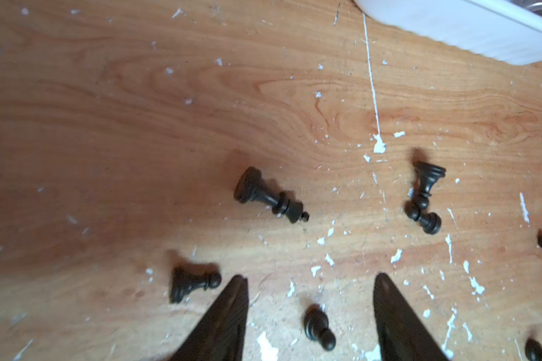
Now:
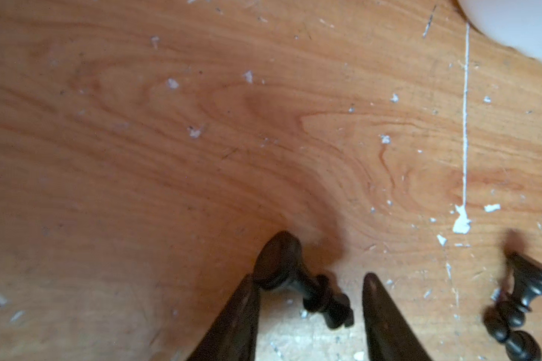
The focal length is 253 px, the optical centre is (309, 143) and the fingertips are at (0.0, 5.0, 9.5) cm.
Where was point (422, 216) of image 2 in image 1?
[351, 144]
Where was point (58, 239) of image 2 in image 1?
[106, 177]
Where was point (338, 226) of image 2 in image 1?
[294, 154]
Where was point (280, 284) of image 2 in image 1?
[249, 199]
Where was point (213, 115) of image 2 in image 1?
[199, 89]
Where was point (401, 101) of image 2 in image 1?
[325, 68]
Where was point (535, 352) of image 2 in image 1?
[436, 220]
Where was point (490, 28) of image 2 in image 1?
[374, 14]
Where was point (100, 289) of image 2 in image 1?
[137, 208]
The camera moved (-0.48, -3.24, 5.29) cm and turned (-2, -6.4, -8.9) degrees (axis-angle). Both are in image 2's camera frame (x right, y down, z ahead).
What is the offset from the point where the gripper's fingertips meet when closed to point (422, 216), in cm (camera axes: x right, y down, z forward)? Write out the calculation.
Match in image 1: (351, 144)
Lens distortion: small
Corrected for the turn = (351, 144) rotated by (2, 6.4, 8.9) degrees = (381, 144)
Disparity in y = 144 - 216 = -72 px
Pixels from centre = 144 - 143 = 1 px
Depth = (focal length × move down - pixels from centre × move ahead) / disparity = (253 × (-3.24) - 1 × 5.29) / (-72) = (-819.72 - 5.29) / (-72) = -825.01 / (-72) = 11.5 cm
Right of the camera ≈ 5.2 cm
Down from the camera ≈ 3.1 cm
From the fingertips = (right, down, depth) - fingertips = (5.2, 3.1, 11.5) - (0.0, 5.0, 9.5) = (5.2, -1.9, 2.0) cm
Would the fingertips close on that exact spot? no
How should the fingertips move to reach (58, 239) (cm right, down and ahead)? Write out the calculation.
Match in image 1: (106, 177)
Lens distortion: small
Corrected for the turn = (106, 177) rotated by (2, 6.4, 8.9) degrees = (147, 139)
Disparity in y = 139 - 239 = -100 px
Pixels from centre = 139 - 143 = -4 px
Depth = (focal length × move down - pixels from centre × move ahead) / disparity = (253 × (-3.24) - (-4) × 5.29) / (-100) = (-819.72 - (-21.16)) / (-100) = -798.56 / (-100) = 8.0 cm
Right of the camera ≈ -8.0 cm
Down from the camera ≈ 2.9 cm
From the fingertips = (right, down, depth) - fingertips = (-8.0, 2.9, 8.0) - (0.0, 5.0, 9.5) = (-8.0, -2.1, -1.5) cm
Would the fingertips close on that exact spot? no
